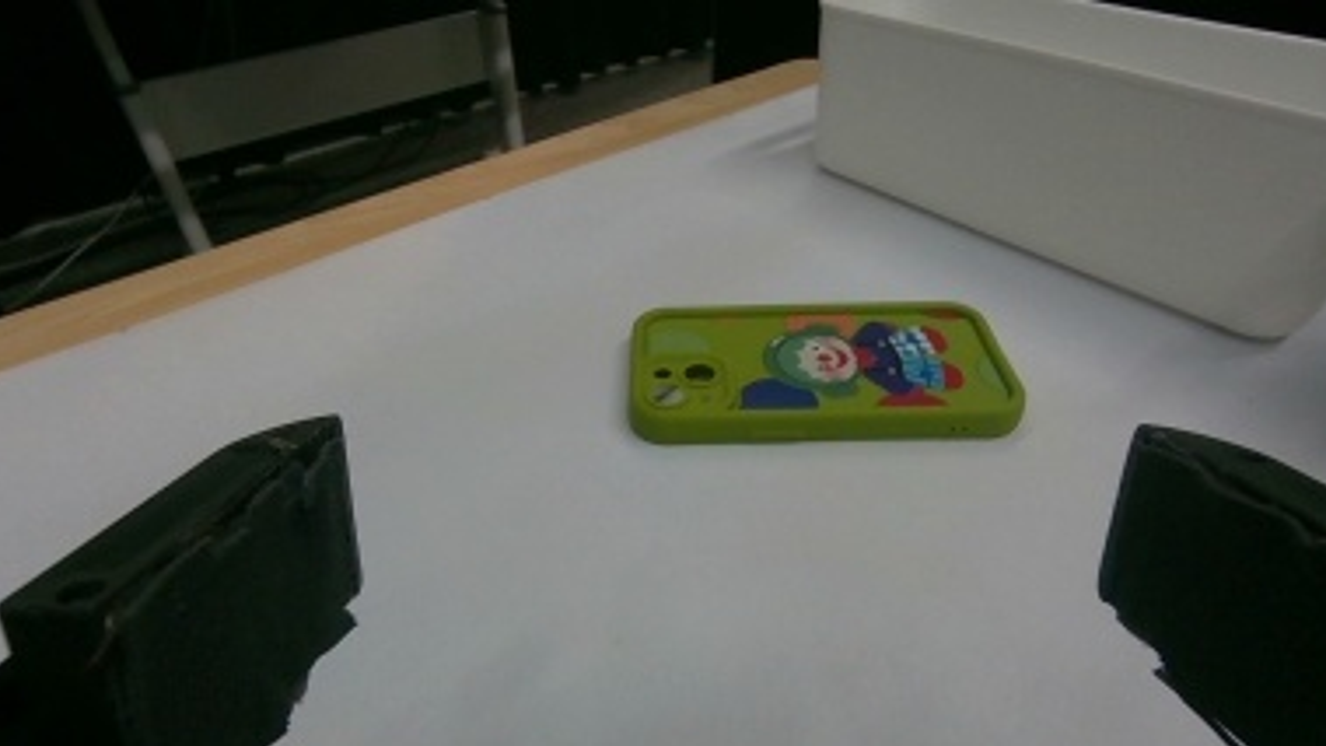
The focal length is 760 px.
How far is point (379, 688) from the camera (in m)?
0.215
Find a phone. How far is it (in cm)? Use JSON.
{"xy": [830, 373], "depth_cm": 30.1}
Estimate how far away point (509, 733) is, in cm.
20.4
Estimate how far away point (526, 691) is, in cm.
21.3
